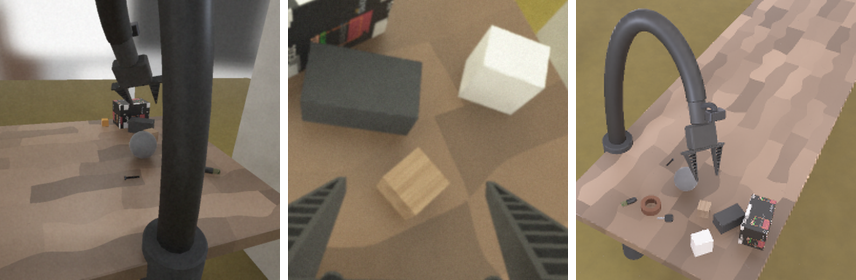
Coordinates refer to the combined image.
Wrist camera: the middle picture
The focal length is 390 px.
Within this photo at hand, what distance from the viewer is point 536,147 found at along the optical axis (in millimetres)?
313

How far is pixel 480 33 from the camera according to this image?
13.09 inches

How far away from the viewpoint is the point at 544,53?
0.906 feet

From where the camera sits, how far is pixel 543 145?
1.034 ft

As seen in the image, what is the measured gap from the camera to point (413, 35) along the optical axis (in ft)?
1.03

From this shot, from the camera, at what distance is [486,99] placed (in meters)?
0.30

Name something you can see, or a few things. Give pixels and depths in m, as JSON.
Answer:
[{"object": "block", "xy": [412, 184], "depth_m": 0.245}]

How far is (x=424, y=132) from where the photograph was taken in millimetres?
292
